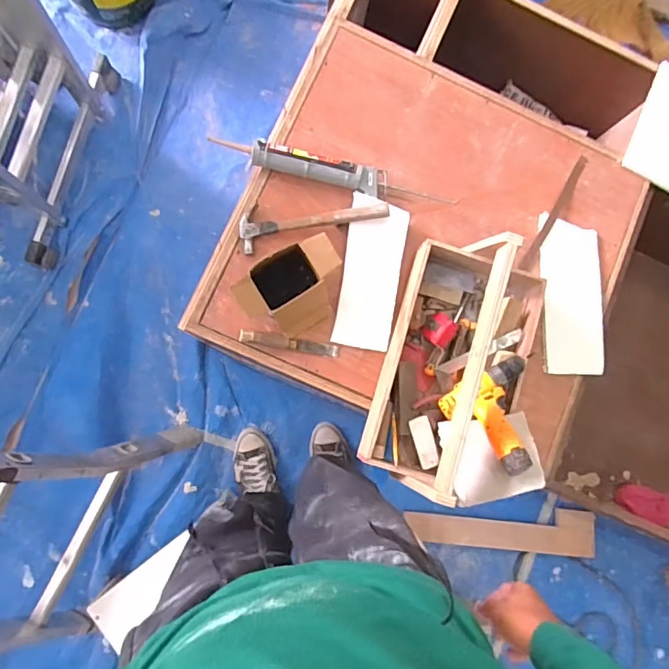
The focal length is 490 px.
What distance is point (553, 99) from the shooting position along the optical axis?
1393 millimetres

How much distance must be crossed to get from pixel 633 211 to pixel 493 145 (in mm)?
364

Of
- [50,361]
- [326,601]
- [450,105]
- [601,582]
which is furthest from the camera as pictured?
[601,582]

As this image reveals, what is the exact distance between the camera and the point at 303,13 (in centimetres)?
138.8

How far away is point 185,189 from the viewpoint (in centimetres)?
133.5

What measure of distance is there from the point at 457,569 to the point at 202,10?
168.9 centimetres

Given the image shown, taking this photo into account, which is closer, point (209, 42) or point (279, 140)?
point (279, 140)

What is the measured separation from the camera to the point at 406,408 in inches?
39.70

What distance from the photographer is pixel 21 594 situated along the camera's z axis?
1.19 meters

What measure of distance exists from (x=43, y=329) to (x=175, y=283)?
35.8 cm

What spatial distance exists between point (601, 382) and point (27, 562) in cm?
161.1

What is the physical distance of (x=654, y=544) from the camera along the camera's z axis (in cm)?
141.5

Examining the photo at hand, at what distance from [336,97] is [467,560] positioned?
48.74 inches

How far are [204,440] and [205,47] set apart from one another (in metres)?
1.08

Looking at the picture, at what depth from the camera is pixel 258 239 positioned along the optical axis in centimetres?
104.2

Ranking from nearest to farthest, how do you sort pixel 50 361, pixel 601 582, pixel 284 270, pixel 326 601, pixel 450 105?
pixel 326 601 → pixel 284 270 → pixel 450 105 → pixel 50 361 → pixel 601 582

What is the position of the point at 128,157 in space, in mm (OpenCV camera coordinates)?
(-555, -476, 1319)

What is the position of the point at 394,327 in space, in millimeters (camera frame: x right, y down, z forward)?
(126, -15, 1033)

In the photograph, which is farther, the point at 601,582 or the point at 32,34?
the point at 601,582

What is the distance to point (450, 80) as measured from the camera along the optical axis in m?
1.10

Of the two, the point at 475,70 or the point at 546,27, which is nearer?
the point at 546,27

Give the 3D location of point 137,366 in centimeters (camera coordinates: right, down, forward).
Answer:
(-52.2, 8.5, 129.8)

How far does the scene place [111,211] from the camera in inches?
51.02
